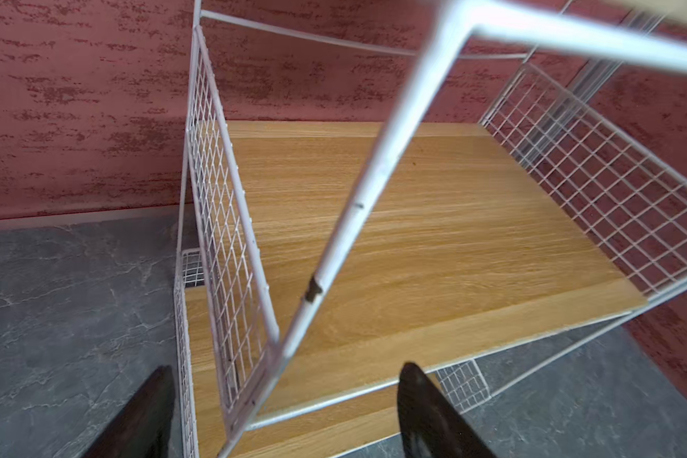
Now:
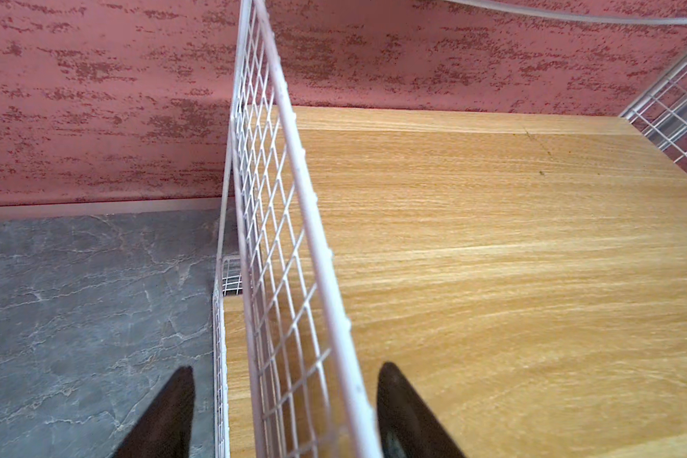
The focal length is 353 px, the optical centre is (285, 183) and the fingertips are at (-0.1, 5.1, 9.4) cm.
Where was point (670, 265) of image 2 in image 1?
[491, 220]
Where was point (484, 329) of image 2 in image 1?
[362, 262]
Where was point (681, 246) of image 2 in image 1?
[500, 208]
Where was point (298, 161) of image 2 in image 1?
[233, 171]
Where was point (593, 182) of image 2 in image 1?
[450, 169]
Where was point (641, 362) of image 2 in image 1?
[460, 277]
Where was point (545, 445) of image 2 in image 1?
[393, 323]
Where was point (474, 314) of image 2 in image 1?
[357, 253]
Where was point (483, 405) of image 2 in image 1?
[358, 304]
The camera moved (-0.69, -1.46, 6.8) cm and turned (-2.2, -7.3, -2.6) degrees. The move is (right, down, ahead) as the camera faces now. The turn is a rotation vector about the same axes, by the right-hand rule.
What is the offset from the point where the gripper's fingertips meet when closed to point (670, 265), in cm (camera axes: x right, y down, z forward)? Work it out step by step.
Match in image 1: (491, 220)
Lens distortion: small
Corrected for the turn = (491, 220) rotated by (2.2, 7.3, 2.6) degrees = (554, 220)
Disparity in x = 554 - 670 = -116 px
Pixels from centre = 554 - 285 = 269 px
Depth = (focal length × move right - pixels from centre × move ahead) / disparity = (353 × (-0.69) - 269 × 6.8) / (-116) = (-243.57 - 1829.2) / (-116) = -2072.77 / (-116) = 17.9 cm
Right of the camera ≈ 19.6 cm
Down from the camera ≈ 3.9 cm
Offset = (right, down, depth) - fingertips = (19.6, 3.9, 17.9) - (-0.1, 5.1, 9.4) = (19.7, -1.2, 8.5) cm
Would closing now pinch that exact spot? no
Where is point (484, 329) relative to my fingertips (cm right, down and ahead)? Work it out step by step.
Match in image 1: (362, 262)
Lens distortion: small
Corrected for the turn = (362, 262) rotated by (2.2, 7.3, 2.6) degrees = (406, 255)
Disparity in x = 406 - 484 = -78 px
Pixels from centre = 406 - 285 = 121 px
Depth = (focal length × move right - pixels from centre × move ahead) / disparity = (353 × (-0.69) - 121 × 6.8) / (-78) = (-243.57 - 822.8) / (-78) = -1066.37 / (-78) = 13.7 cm
Right of the camera ≈ 7.8 cm
Down from the camera ≈ 5.3 cm
Offset = (right, down, depth) - fingertips = (7.8, 5.3, 13.7) - (-0.1, 5.1, 9.4) = (7.9, 0.2, 4.3) cm
Would closing now pinch that exact spot? no
